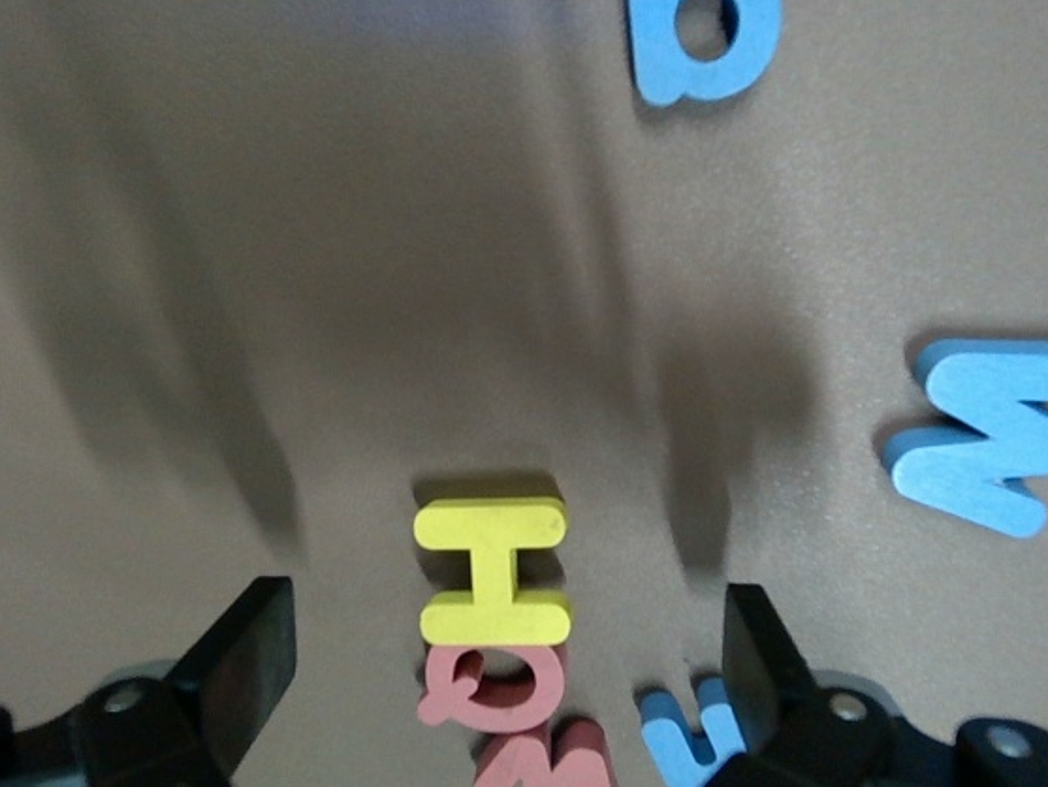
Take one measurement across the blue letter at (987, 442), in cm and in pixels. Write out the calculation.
True span ≈ 3.6 cm
Edge pixels: (960, 517), (1026, 341)
Span in pixels = √((1026 - 960)² + (517 - 341)²) = 188 px
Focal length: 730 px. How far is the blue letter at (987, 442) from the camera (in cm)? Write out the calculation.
Distance = focal length × true span / span in pixels = 730 × 3.6 / 188 = 14.0 cm
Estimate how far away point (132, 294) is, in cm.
14.6
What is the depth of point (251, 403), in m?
0.153
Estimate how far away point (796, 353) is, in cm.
14.0
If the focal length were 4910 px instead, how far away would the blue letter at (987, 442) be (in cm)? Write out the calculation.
Distance = focal length × true span / span in pixels = 4910 × 3.6 / 188 = 94.0 cm
